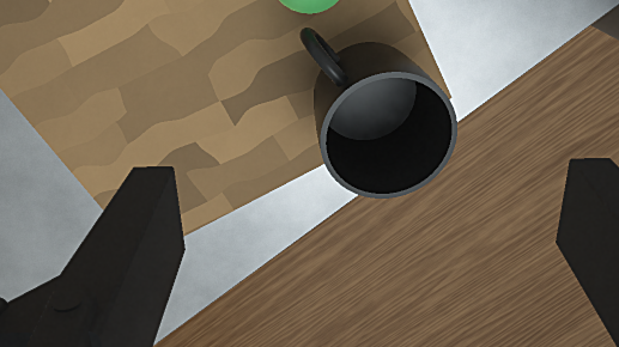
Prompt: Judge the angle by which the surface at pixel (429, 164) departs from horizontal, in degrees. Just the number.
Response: 89

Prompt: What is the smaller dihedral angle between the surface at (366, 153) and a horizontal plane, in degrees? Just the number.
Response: 85

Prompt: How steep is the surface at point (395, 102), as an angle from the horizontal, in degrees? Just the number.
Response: 0

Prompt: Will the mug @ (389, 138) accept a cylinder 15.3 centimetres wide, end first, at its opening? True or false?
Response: false

